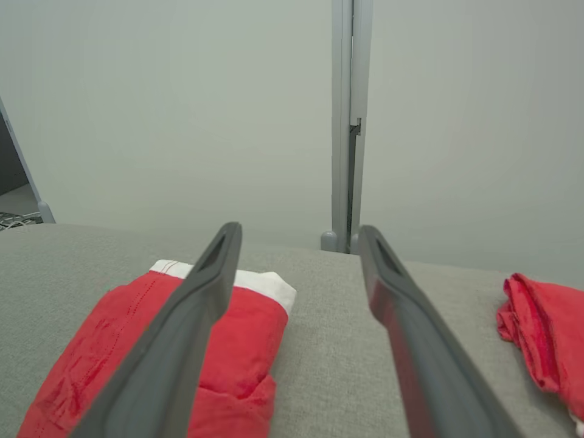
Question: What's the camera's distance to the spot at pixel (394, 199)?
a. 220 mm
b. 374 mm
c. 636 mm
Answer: c.

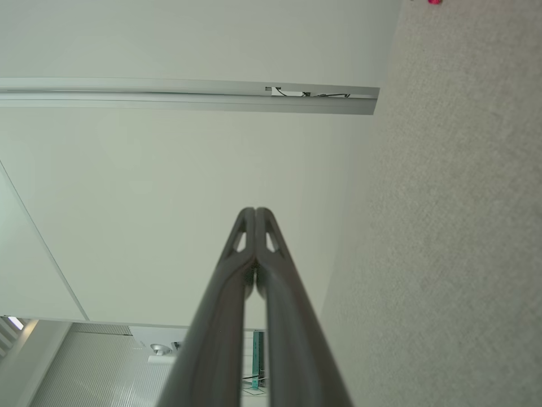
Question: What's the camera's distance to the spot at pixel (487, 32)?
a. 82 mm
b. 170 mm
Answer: b.

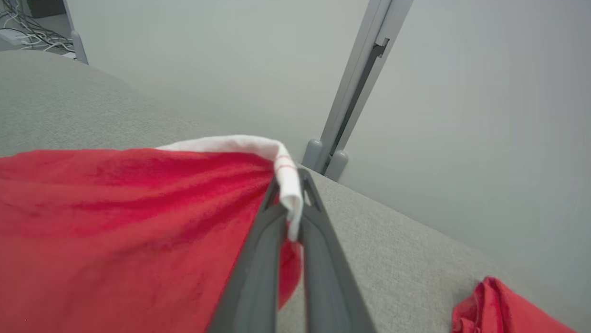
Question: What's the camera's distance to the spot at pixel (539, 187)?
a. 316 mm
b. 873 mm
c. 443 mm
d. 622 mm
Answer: c.

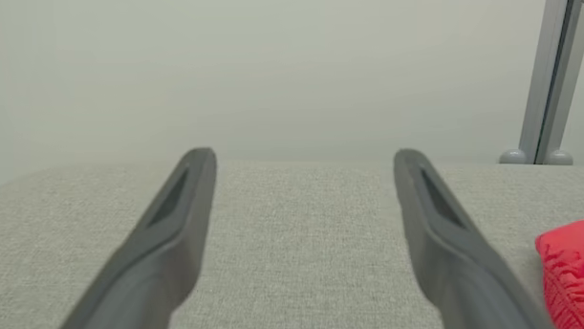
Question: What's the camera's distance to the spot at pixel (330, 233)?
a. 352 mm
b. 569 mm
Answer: a.

